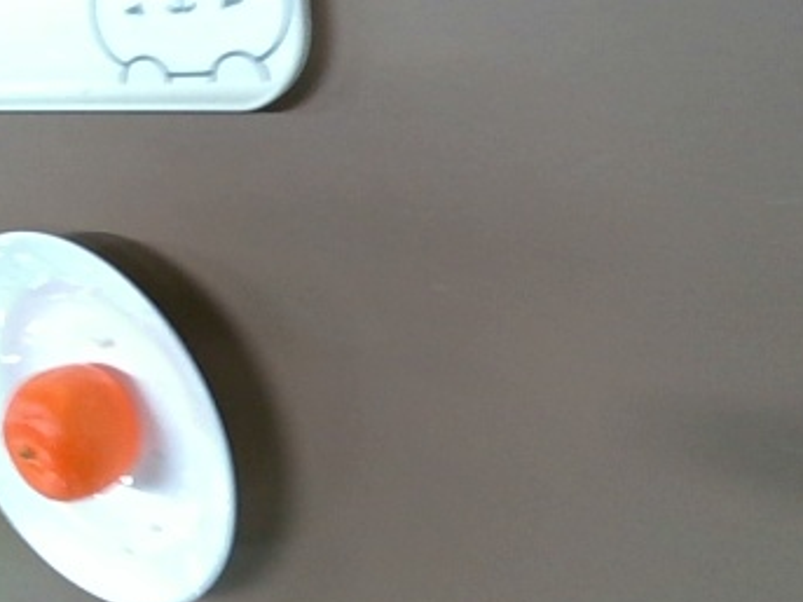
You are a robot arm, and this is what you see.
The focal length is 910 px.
Input: Before the grasp: does the orange seen at column 71, row 427 fit within a 3.7 cm grip aperture?
Output: no
Input: I'd like the distance from the camera to the orange seen at column 71, row 427. No need to be exact.
Output: 47 cm
